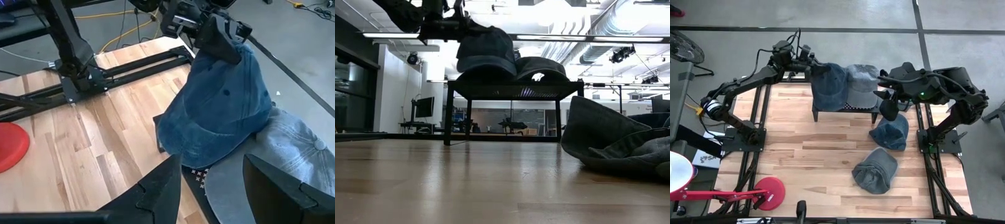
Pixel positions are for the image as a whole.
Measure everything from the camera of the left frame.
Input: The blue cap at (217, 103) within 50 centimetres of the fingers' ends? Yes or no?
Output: Yes
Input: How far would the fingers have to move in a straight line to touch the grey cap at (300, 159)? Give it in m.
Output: 0.278 metres
